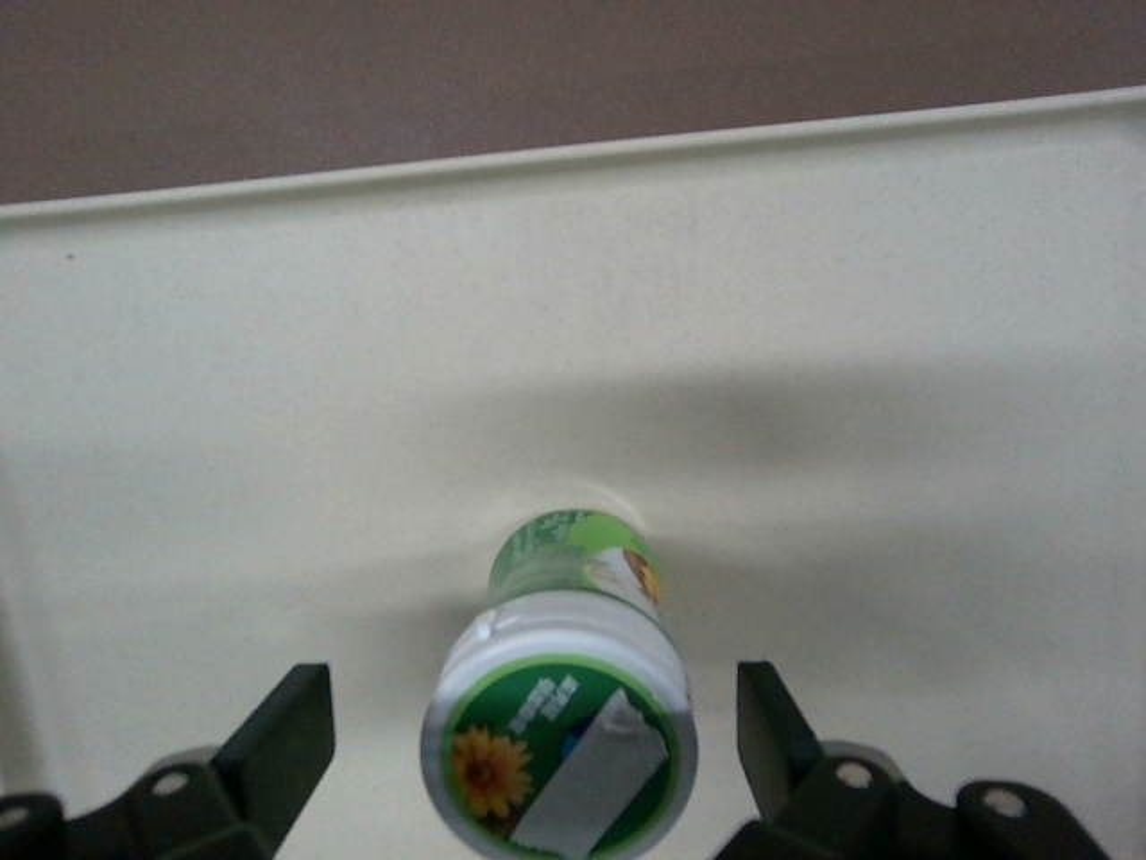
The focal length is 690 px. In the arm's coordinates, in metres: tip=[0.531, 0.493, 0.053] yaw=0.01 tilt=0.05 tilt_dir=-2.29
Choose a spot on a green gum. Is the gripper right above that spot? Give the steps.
Green gum: pixel (559, 715)
Spot straight below the gripper: (538, 668)
Offset right in the image ≈ 0.007 m
Offset up in the image ≈ 0.002 m
Image right, in the arm's axes = (cos(yaw), sin(yaw)) = (cos(0.01), sin(0.01)) = (1.000, 0.010)
Image up, in the arm's axes = (-sin(yaw), cos(yaw)) = (-0.010, 1.000)
Move = offset right · image right + offset up · image up = 0.007 · (1.000, 0.010) + 0.002 · (-0.010, 1.000) = (0.007, 0.002) m
Target = tip + move = (0.531, 0.493) + (0.007, 0.002) = (0.538, 0.495) m
Length of the move = √(0.007² + 0.002²) = 0.007 m
Lined up (within 0.02 m)? 0.007 < 0.02, so yes
